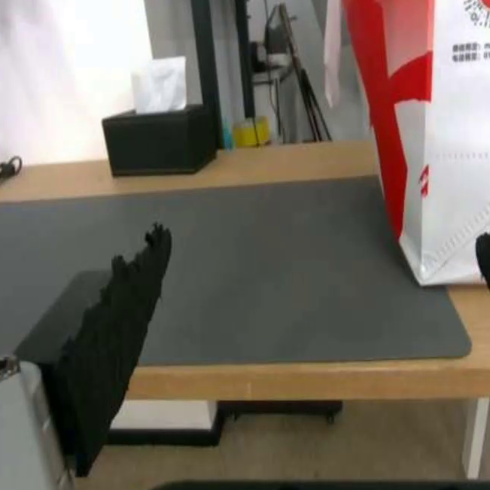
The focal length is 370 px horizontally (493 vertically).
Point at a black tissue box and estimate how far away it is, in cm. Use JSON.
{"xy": [157, 143], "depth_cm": 76.1}
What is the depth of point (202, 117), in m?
0.800
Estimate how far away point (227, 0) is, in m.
1.301
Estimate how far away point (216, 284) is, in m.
0.414
